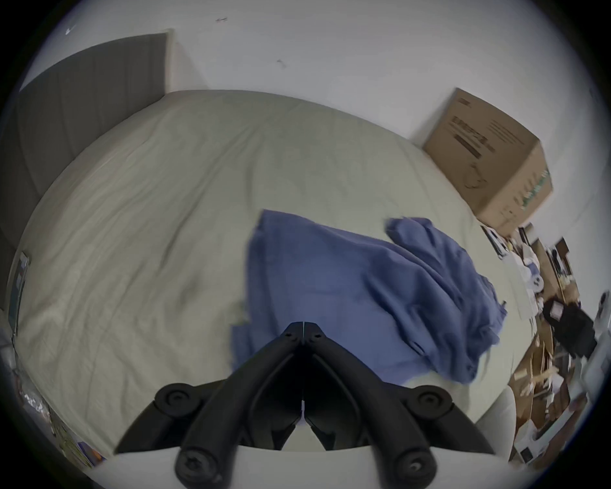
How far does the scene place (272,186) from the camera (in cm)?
27.8

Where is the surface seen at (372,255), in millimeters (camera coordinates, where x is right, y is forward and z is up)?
(86, 226, -14)

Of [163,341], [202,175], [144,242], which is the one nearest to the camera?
[163,341]

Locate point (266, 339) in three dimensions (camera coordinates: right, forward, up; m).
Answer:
(-0.036, 0.154, -0.088)

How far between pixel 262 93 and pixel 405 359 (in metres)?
1.015

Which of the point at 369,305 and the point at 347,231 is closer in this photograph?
the point at 369,305

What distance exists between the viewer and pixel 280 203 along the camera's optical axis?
26.1 centimetres

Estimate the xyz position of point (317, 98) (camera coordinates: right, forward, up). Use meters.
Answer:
(0.061, 0.727, 0.720)

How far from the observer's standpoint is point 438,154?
2.589 feet

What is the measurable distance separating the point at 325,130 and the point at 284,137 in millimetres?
179

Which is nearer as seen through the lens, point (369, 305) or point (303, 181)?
point (369, 305)

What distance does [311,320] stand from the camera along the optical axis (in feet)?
0.568

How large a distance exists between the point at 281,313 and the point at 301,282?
0.130 feet

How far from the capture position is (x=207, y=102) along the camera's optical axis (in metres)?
0.471

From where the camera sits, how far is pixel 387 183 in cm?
39.7

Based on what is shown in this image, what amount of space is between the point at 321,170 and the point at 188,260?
0.281 meters

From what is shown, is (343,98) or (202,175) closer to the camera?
(202,175)

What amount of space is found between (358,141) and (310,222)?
443mm

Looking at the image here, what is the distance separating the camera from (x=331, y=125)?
543mm

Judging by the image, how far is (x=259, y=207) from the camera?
24.6 centimetres

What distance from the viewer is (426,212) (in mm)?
384

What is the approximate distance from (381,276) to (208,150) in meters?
0.368

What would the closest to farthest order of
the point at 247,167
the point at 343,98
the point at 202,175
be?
the point at 202,175
the point at 247,167
the point at 343,98
